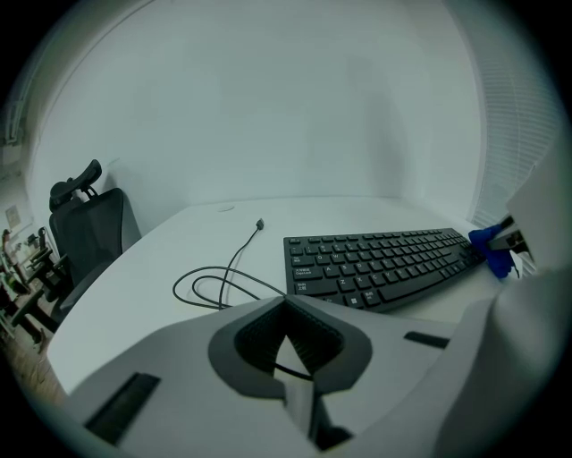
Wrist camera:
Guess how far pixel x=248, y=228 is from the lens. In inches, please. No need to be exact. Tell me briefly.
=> That's 11 in.
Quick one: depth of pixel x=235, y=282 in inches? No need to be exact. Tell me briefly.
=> 6 in or so.
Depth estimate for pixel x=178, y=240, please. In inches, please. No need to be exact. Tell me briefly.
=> About 10 in.
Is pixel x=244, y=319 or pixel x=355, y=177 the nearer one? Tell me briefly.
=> Closer: pixel x=244, y=319
